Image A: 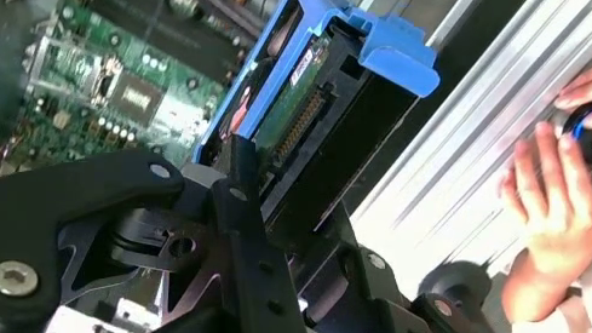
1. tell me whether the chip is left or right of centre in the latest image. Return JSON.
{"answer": "left"}
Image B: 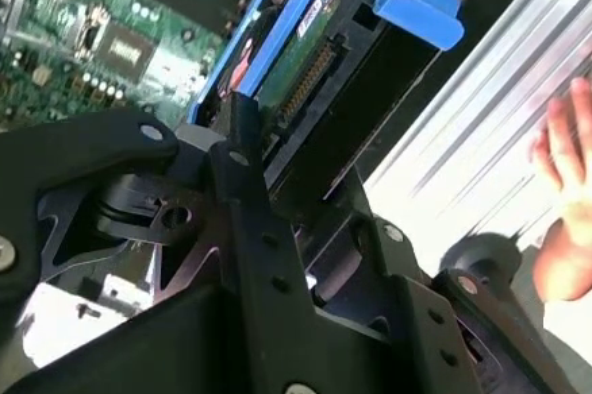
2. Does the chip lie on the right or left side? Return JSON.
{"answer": "left"}
